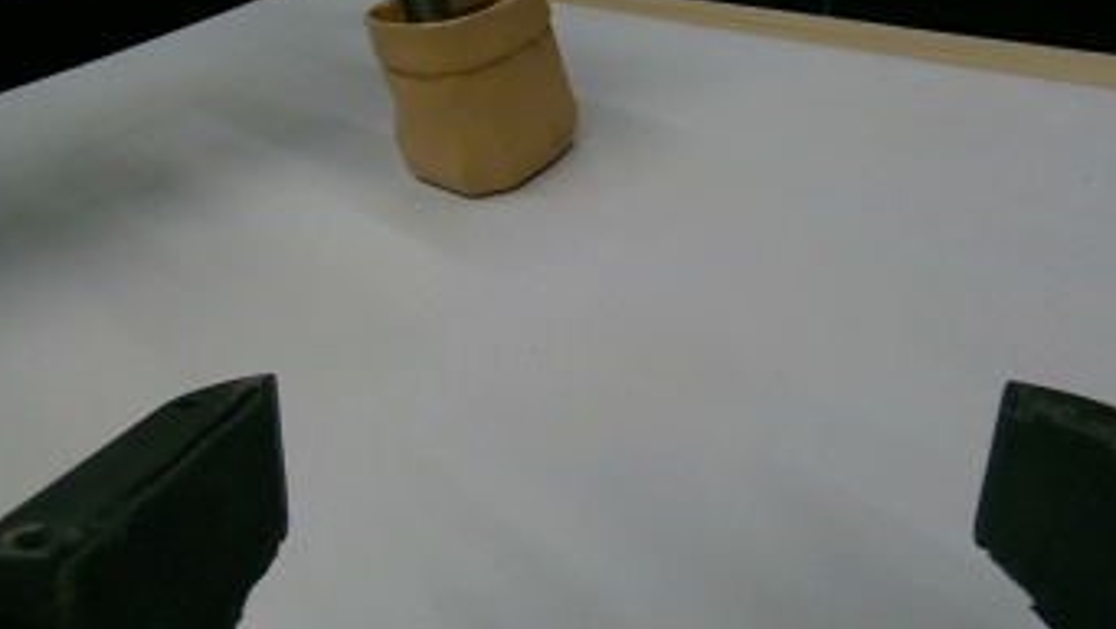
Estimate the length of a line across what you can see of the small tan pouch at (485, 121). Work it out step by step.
Physical size ≈ 7.2 cm
Edges: (458, 21), (504, 189)
Size in pixels = √((504 - 458)² + (189 - 21)²) = 174 px
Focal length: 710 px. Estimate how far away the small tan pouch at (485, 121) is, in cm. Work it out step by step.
Distance = focal length × physical size / size in pixels = 710 × 7.2 / 174 = 29.4 cm
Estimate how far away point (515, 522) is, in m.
0.19
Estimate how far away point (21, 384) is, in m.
0.27
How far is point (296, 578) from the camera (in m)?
0.19
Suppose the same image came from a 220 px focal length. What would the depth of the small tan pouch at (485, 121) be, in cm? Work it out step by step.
Distance = focal length × physical size / size in pixels = 220 × 7.2 / 174 = 9.1 cm
